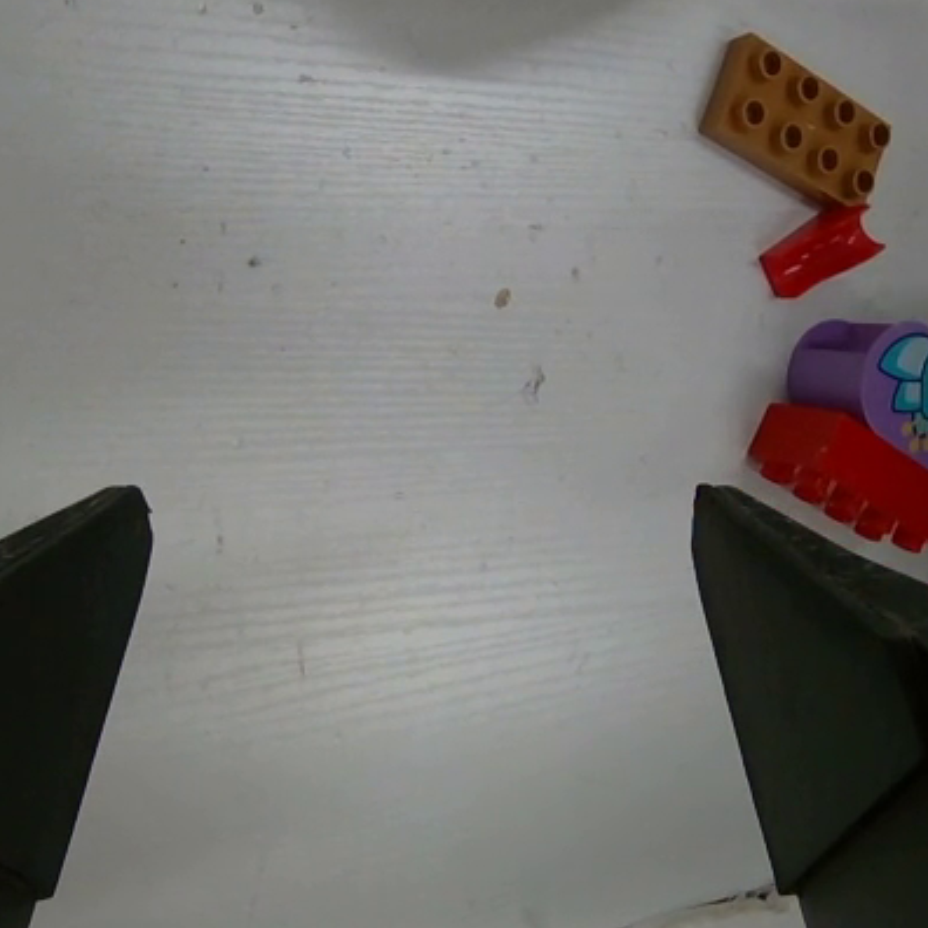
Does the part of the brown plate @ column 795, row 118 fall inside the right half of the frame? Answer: Yes
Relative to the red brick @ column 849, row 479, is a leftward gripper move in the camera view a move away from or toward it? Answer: Away from
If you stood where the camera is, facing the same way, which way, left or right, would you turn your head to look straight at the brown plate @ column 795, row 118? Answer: Right
